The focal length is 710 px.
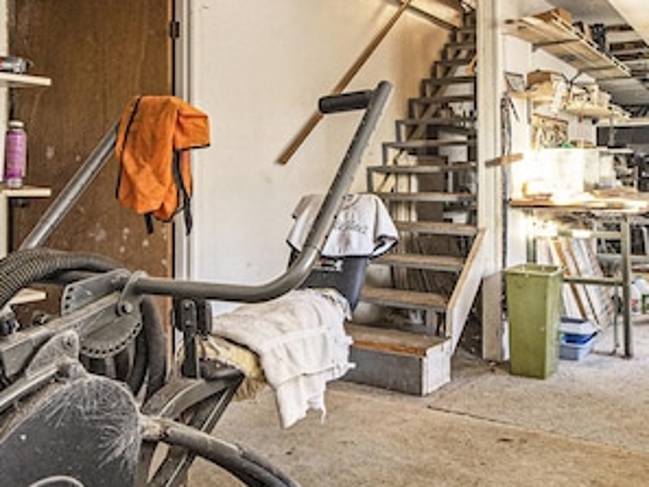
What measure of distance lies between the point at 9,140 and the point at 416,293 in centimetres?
259

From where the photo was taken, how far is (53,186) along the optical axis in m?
3.85

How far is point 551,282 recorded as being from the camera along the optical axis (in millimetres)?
4013

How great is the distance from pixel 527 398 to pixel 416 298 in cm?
97

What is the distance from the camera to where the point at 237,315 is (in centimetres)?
185

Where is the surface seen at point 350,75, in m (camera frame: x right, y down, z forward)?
(0.20, -1.21, 5.15)

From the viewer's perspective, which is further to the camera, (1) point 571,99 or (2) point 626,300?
(1) point 571,99

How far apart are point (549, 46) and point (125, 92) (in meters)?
3.50

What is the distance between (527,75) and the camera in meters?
5.09

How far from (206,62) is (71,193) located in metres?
2.23

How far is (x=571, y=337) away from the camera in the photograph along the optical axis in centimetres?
447

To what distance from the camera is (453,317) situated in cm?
412

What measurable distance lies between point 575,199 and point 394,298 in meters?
1.45

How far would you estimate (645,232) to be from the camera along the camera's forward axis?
24.2 feet

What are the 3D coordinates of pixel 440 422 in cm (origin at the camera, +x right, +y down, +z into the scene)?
(56, 86, 339)

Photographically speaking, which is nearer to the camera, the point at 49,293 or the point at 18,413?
the point at 18,413

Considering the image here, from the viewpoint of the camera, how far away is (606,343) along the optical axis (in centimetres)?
487

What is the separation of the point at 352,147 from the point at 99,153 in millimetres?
770

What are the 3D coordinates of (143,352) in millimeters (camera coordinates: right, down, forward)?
(-418, 255, 1691)

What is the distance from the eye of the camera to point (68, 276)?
1489 mm

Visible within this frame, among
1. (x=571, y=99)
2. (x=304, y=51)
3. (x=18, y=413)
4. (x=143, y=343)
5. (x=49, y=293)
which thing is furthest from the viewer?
(x=571, y=99)

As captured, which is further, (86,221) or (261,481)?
(86,221)

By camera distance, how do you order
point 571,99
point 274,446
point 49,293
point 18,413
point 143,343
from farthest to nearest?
point 571,99 → point 49,293 → point 274,446 → point 143,343 → point 18,413
